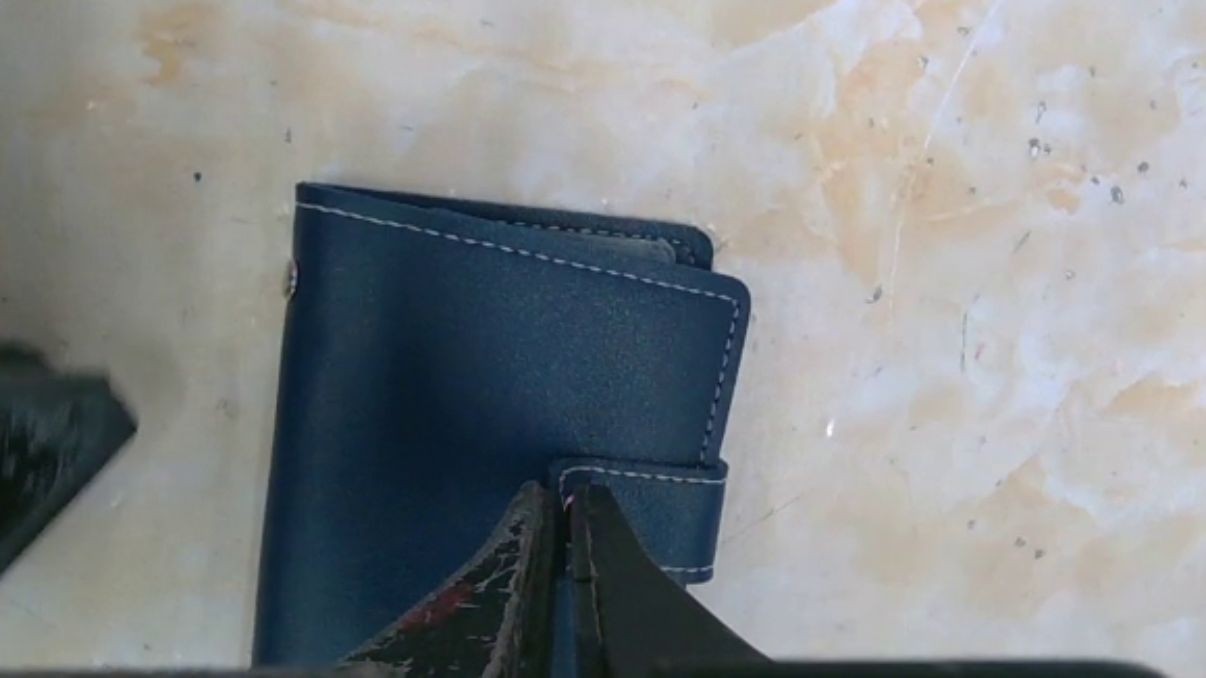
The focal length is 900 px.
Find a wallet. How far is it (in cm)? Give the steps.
Position in the image: (516, 335)
Opposite edges: (276, 423), (725, 468)
Span in the image = √((725 − 276)² + (468 − 423)²) = 451 px
True span ≈ 8.0 cm
Distance = focal length × true span / span in the image = 900 × 8.0 / 451 = 16.0 cm
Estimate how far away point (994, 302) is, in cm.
18.0
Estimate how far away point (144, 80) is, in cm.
14.7
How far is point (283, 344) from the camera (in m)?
0.157
